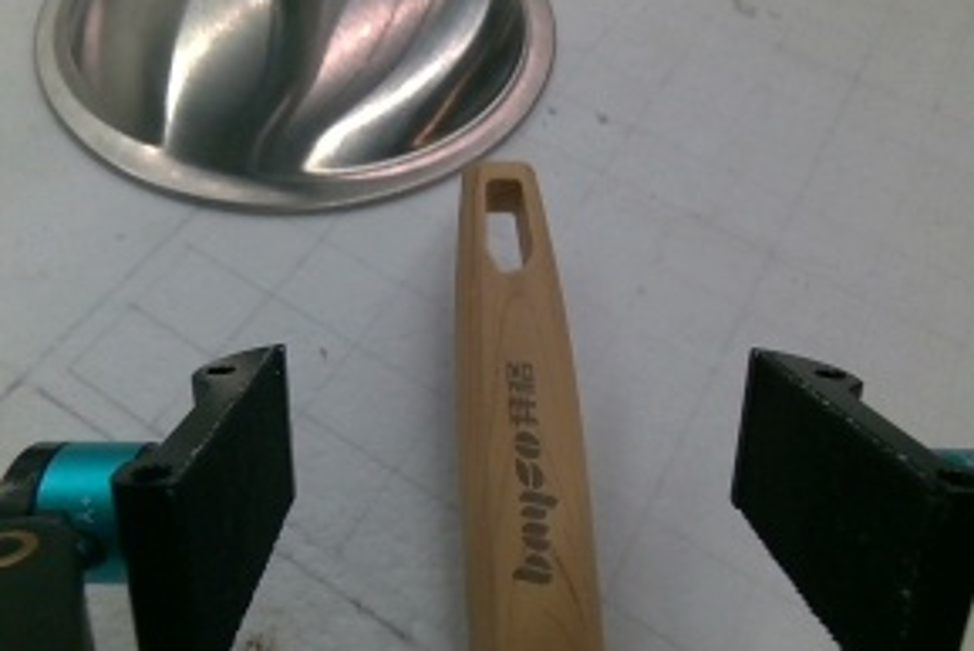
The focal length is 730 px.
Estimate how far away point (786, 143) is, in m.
0.205
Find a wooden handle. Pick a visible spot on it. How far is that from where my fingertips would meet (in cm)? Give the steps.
Where the fingertips would meet: pixel (507, 409), depth: about 11.4 cm
Wooden handle: pixel (530, 578), depth: about 12.2 cm
Forward = object depth - fingertip depth = 12.2 - 11.4 = 0.8 cm
Right of the fingertips: about 0.5 cm
Down from the fingertips: about 2.9 cm
Distance = sqrt(forward^2 + right^2 + down^2) = sqrt(0.8^2 + 0.5^2 + 2.9^2) = 3.0 cm
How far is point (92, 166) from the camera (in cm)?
18.7
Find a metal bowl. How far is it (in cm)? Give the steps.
Location: (298, 82)
Edges: (42, 82), (544, 82)
Size in the image = 544 - 42 = 502 px
True size: about 13.8 cm
Depth = focal length * true size / size in the image = 730 * 13.8 / 502 = 20.1 cm
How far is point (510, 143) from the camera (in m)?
0.199
